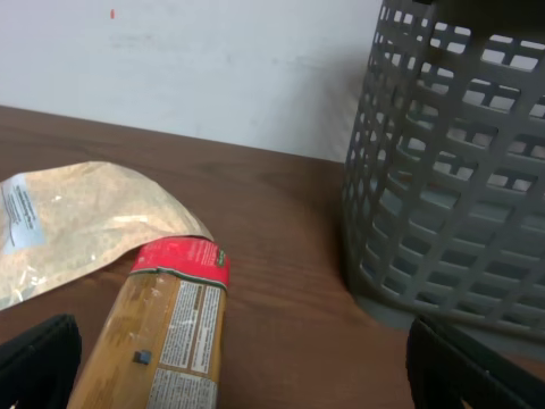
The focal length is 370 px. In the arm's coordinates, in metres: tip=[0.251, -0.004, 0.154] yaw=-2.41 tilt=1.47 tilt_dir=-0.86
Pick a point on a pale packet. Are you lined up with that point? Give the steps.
Pale packet: pixel (53, 227)
Where the gripper would land if lowered straight down: below the picture
Gap right in the picture ≈ -0.136 m
Gap up in the picture ≈ 0.197 m
Picture right, in the arm's axes = (cos(yaw), sin(yaw)) = (cos(-2.41), sin(-2.41)) = (-0.744, -0.668)
Picture up, in the arm's axes = (-sin(yaw), cos(yaw)) = (0.668, -0.744)
Move = gap right * picture right + gap up * picture up = -0.136 * (-0.744, -0.668) + 0.197 * (0.668, -0.744) = (0.233, -0.056) m
New position = tip + move = (0.251, -0.004) + (0.233, -0.056) = (0.484, -0.060) m
Distance to move = sqrt(0.233^2 + (-0.056)^2) = 0.240 m
Lined up (within 0.02 m)? 0.240 >= 0.02, so no
